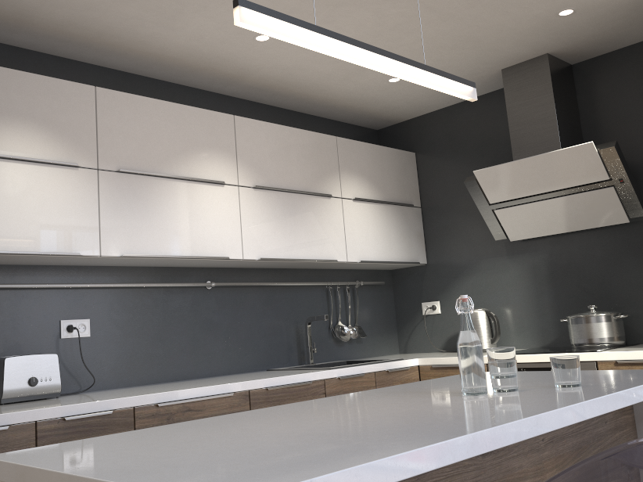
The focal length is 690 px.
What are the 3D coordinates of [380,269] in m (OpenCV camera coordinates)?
(0.42, 0.20, 4.96)

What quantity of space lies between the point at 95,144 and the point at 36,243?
0.55 meters

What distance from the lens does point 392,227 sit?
461 cm

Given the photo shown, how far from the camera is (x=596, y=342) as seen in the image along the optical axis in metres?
3.72

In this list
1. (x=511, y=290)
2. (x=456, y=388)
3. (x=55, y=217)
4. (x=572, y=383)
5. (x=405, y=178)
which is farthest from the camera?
(x=405, y=178)

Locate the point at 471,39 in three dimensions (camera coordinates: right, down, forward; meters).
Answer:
(0.79, -1.06, 3.65)

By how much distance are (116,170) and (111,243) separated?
13.7 inches

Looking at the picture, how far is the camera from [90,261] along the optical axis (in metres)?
3.20

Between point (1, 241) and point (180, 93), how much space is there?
1.51m

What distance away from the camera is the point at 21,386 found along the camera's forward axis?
2.86 m

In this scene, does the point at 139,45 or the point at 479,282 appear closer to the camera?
the point at 139,45

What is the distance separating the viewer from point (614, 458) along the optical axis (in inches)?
63.8

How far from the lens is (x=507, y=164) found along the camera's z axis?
399 cm

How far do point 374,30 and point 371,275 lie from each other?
1952 mm

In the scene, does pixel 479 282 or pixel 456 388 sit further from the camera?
pixel 479 282

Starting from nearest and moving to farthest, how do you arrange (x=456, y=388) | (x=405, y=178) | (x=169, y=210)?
(x=456, y=388) → (x=169, y=210) → (x=405, y=178)

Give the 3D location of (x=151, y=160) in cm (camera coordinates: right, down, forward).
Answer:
(-82, -39, 332)

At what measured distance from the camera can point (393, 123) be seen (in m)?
5.05

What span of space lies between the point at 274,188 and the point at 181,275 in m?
0.70

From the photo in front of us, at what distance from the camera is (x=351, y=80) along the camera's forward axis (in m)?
4.11

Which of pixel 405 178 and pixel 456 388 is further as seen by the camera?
pixel 405 178

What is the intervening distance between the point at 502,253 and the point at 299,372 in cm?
165

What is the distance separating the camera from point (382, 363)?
390 centimetres
